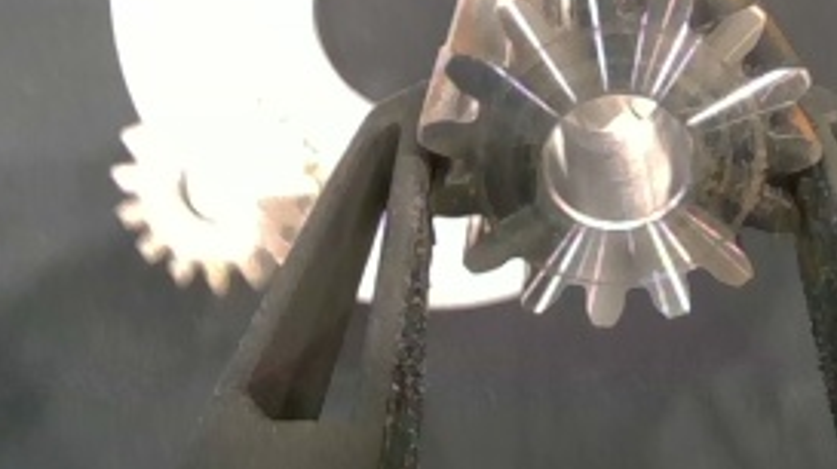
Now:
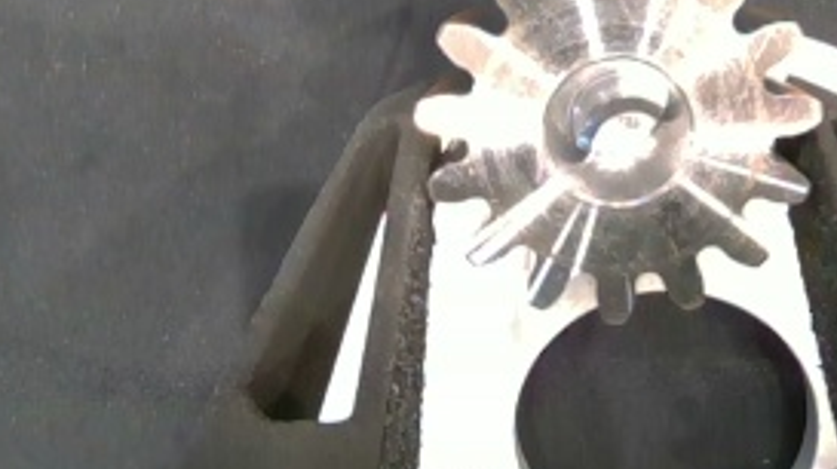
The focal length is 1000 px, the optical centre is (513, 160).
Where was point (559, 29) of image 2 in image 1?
moved
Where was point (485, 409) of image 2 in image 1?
[287, 5]
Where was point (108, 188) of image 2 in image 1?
out of view
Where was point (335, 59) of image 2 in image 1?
out of view
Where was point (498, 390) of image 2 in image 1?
out of view
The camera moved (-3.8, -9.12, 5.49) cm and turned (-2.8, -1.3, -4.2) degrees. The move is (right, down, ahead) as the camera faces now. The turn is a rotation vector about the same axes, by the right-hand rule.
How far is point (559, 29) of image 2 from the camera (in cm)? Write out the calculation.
In image 1: it moved, so can't triangulate
Depth ≈ 10.3 cm
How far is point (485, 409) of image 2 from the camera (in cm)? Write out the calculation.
In image 1: (287, 5)
Lens distortion: small
Without the rotation = (287, 5) rotated by (2.8, 1.3, 4.2) degrees = (323, -60)
Disparity in y = -60 - 409 = -469 px
Pixels from centre = -60 - 160 = -220 px
Depth = (focal length * move down - pixels from centre * move ahead) / disparity = (1000 * (-9.12) - (-220) * 5.49) / (-469) = (-9120 - (-1207.8)) / (-469) = -7912.2 / (-469) = 16.9 cm
